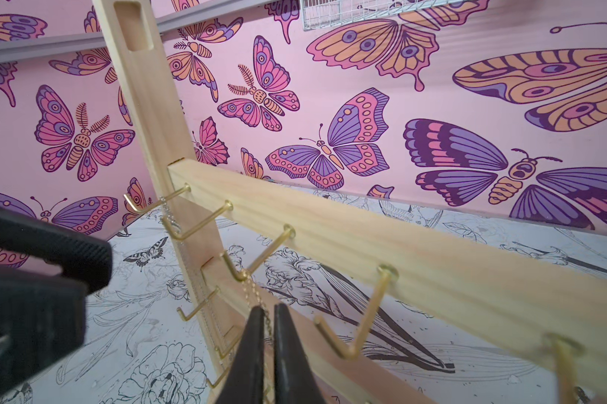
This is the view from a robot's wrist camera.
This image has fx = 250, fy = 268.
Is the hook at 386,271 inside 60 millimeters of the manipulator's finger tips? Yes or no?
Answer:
Yes.
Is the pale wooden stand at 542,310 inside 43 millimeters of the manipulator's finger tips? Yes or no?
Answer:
No.
